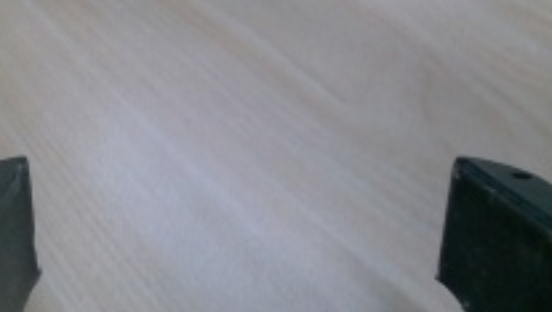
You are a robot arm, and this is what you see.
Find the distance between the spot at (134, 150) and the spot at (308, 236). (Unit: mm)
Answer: Taking depth into account, the spot at (134, 150) and the spot at (308, 236) are 52 mm apart.
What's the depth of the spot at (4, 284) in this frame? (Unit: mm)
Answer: Relative to the camera, the spot at (4, 284) sits at a depth of 80 mm.
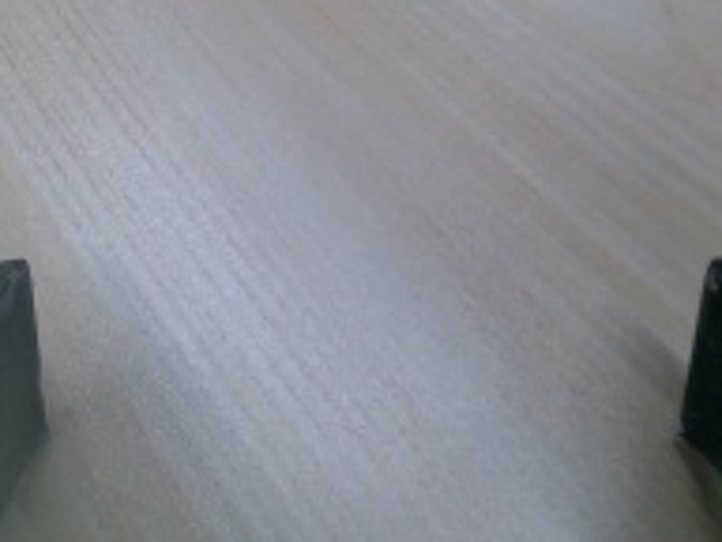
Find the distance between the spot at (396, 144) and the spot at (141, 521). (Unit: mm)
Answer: Taking depth into account, the spot at (396, 144) and the spot at (141, 521) are 65 mm apart.
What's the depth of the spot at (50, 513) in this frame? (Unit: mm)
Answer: Relative to the camera, the spot at (50, 513) sits at a depth of 96 mm.
